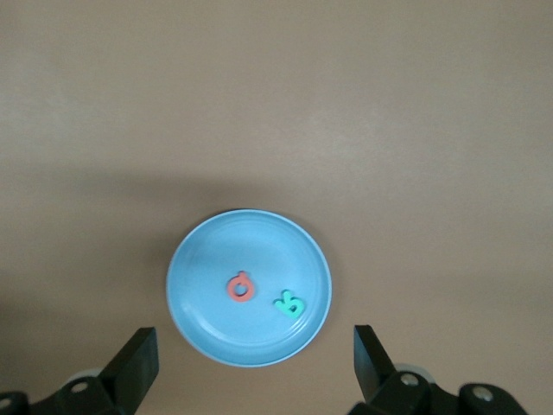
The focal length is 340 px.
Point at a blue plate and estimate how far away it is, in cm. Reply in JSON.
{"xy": [251, 285], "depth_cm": 41.4}
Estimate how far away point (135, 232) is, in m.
0.414
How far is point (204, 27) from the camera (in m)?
0.385
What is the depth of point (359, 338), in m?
0.139
